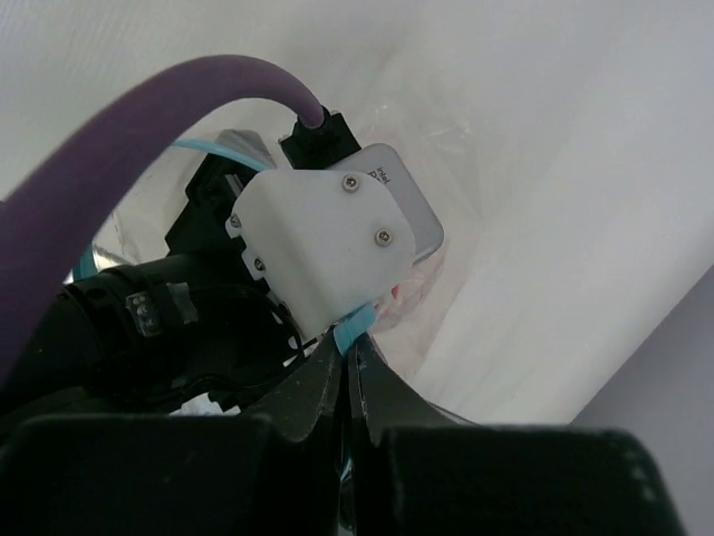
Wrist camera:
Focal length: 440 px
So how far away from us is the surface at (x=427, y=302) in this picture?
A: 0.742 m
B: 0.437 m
B
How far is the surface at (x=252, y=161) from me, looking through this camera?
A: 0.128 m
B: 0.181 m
B
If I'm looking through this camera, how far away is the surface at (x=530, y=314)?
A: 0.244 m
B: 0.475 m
B
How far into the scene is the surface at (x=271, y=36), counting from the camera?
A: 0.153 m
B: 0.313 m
B
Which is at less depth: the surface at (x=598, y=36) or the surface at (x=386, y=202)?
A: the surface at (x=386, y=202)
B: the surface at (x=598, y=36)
A
